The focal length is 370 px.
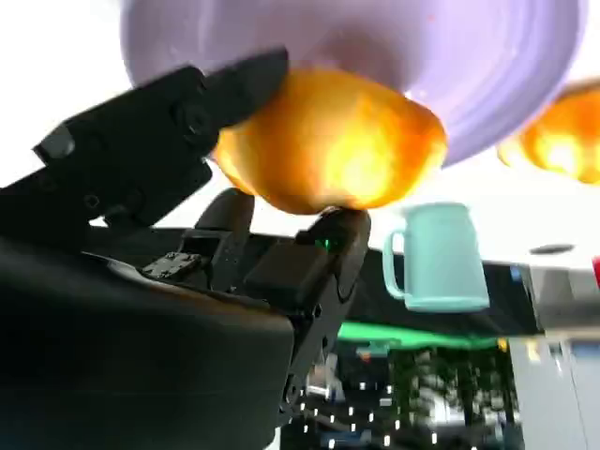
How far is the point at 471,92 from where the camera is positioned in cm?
19.0

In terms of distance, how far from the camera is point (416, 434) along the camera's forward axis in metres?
4.050

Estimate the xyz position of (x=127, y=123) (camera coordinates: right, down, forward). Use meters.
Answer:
(-0.039, -0.024, 0.084)

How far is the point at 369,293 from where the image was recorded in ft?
2.652

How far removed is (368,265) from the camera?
0.817 meters

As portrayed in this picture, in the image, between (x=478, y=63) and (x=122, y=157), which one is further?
(x=478, y=63)

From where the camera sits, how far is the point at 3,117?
22.6 centimetres

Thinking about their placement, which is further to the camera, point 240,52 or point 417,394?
point 417,394

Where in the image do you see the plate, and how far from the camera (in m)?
(487, 66), 0.171 m

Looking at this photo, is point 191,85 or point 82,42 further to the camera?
point 82,42

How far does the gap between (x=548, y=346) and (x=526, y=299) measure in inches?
61.30

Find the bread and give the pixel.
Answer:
(328, 141)

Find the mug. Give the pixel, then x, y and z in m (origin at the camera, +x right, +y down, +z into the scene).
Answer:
(436, 258), at (0.126, 0.028, 0.339)

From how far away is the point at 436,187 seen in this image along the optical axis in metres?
0.322

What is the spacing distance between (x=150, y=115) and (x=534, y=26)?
0.485 feet

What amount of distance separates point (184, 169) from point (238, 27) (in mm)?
99

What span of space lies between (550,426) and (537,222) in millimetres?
2387

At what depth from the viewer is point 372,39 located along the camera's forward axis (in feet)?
0.542

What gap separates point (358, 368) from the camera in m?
3.793

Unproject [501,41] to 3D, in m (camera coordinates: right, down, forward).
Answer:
(0.086, -0.080, 0.156)
